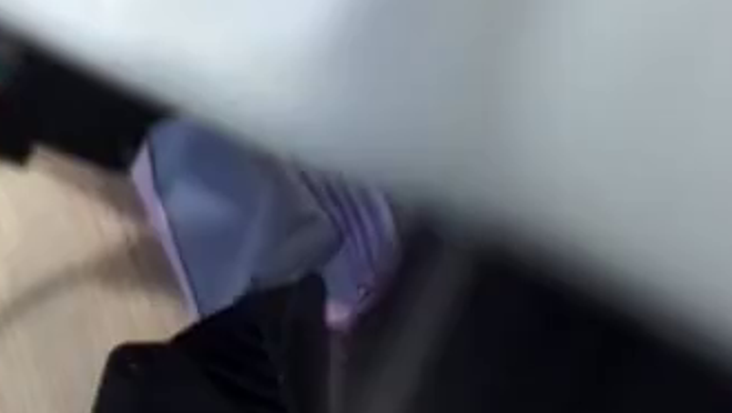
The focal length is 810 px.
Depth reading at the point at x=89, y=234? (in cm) Approximately 30.4 centimeters.
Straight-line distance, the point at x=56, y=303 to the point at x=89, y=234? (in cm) 2.9 centimeters or so.
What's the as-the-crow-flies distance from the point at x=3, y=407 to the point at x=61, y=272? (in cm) Around 5.5 centimeters, point to point.
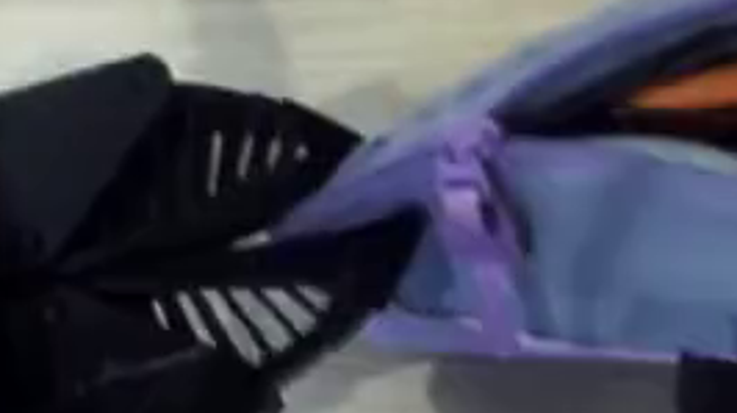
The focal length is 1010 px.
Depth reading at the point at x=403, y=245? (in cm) Approximately 24.6 centimeters.
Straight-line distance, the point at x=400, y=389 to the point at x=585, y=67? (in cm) 15.9 centimeters or so.
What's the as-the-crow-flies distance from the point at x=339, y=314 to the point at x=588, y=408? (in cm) Around 10.0 centimeters, point to point.
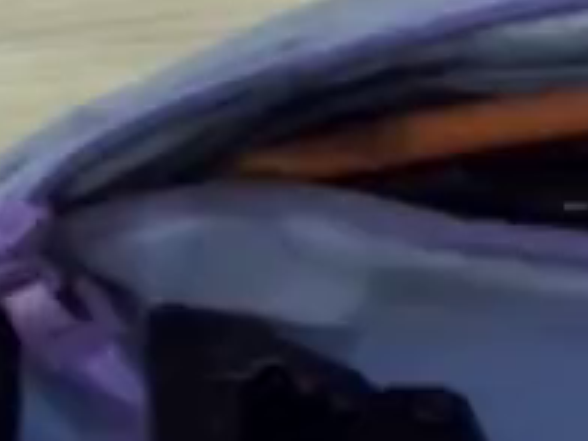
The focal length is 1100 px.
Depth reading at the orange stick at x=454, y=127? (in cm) Approximately 20.7 centimeters.
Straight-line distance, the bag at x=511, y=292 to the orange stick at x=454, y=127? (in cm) 3.2 centimeters or so.
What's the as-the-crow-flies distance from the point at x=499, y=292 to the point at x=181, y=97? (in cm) Around 6.4 centimeters, point to point.
